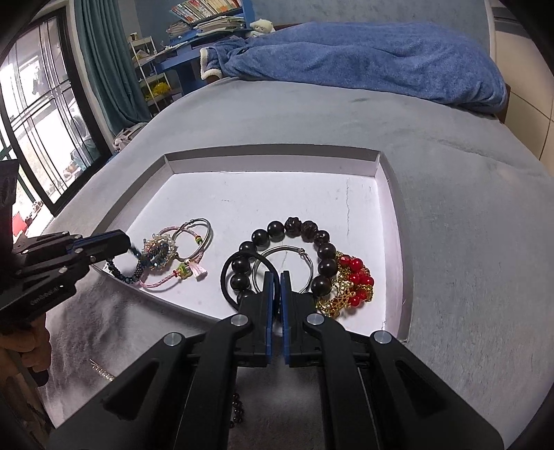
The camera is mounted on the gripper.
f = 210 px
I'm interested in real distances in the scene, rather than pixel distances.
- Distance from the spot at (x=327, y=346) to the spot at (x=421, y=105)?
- Around 27.4in, point to point.
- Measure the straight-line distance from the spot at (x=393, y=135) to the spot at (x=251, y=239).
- My estimate is 12.1in.
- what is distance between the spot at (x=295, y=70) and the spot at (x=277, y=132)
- My estimate is 24.0in.
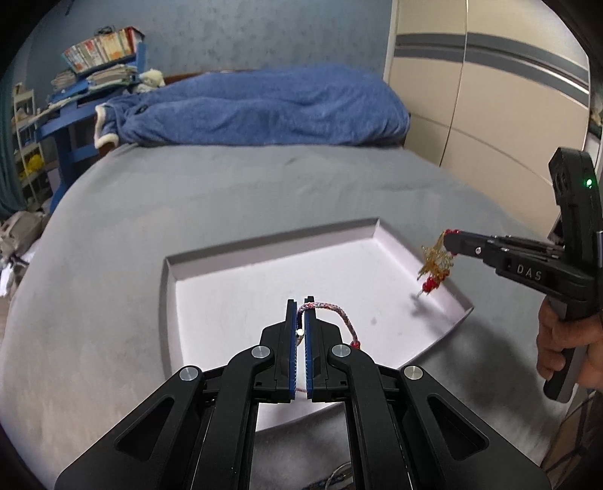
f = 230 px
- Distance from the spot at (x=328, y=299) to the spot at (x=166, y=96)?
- Around 47.1in, point to point.
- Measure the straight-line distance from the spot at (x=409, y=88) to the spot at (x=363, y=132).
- My estimate is 43.6in.
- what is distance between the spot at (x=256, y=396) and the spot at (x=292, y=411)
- My estimate is 4.6in.
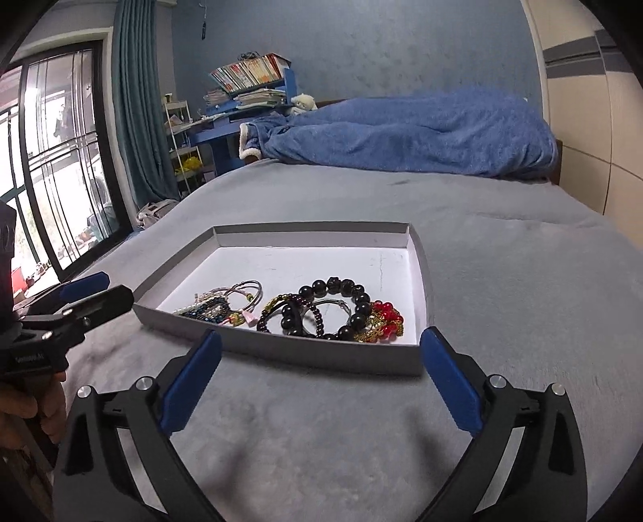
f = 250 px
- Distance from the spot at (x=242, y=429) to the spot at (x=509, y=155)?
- Around 38.7in, point to point.
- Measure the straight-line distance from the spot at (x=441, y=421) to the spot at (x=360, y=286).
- My estimate is 5.5in.
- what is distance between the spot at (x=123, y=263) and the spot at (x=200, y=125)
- My estimate is 60.2in.
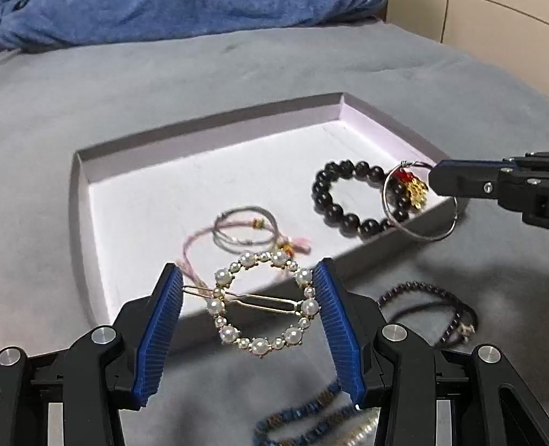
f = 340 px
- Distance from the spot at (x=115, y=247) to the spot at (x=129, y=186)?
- Around 2.8in, point to point.
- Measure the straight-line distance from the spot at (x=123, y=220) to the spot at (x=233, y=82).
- My estimate is 12.5in.
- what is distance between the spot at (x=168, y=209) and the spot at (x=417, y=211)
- My estimate is 7.9in.
